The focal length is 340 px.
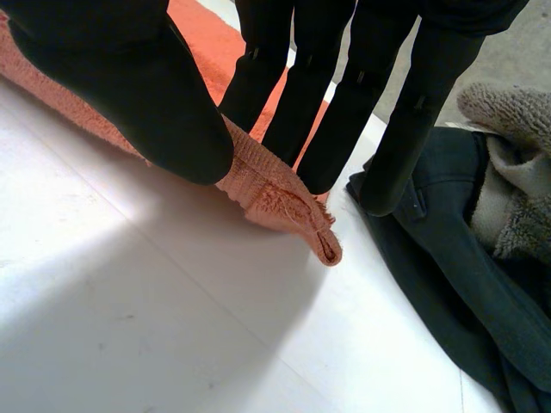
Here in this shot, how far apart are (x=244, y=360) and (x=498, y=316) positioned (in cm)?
14.6

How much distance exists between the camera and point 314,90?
0.131 m

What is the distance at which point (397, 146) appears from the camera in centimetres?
11.5

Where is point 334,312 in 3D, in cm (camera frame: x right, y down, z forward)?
(3.4, 6.0, 18.5)

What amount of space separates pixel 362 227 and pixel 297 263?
89mm

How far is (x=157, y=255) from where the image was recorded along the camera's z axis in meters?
0.151

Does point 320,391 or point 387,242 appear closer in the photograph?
point 320,391

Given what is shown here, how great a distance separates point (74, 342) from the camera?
119mm

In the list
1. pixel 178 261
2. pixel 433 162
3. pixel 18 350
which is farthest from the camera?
pixel 433 162

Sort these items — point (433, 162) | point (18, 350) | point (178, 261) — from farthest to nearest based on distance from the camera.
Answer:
point (433, 162), point (178, 261), point (18, 350)

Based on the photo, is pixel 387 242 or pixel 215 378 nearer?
pixel 215 378

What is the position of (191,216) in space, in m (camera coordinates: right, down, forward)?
(-0.041, 0.006, 0.173)

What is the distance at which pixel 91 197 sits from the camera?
0.498ft

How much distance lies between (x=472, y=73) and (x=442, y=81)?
0.550 m

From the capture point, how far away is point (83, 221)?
0.144 meters

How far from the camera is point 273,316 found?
0.164 meters

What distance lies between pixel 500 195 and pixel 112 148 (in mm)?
220

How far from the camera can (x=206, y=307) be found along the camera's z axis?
0.150 meters

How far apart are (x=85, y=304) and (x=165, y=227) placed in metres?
0.048

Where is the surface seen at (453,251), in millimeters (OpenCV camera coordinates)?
(109, 29, 203)

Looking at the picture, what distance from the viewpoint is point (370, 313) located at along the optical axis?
0.200 m

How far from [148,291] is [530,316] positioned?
0.674 feet

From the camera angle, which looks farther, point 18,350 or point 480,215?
point 480,215
